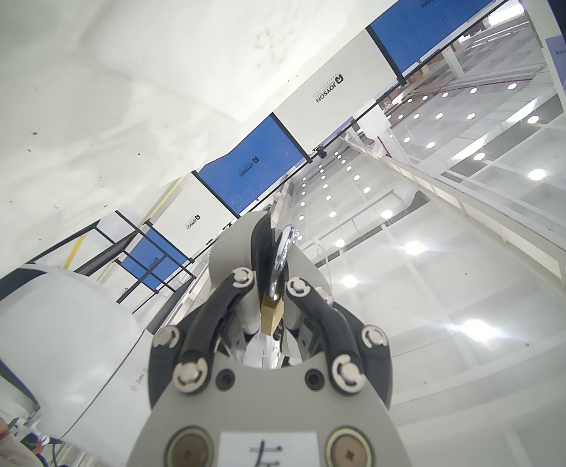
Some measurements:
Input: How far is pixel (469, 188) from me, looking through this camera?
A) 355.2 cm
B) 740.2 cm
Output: B
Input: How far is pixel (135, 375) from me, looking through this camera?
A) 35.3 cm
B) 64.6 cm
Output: A
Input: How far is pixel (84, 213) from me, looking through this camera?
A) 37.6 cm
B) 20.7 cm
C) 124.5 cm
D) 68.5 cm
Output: B
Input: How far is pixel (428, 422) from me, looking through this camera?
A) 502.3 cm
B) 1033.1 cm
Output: A
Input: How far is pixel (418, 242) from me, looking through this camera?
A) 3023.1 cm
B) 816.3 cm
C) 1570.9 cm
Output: B
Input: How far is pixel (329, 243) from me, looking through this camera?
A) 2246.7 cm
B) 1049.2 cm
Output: B
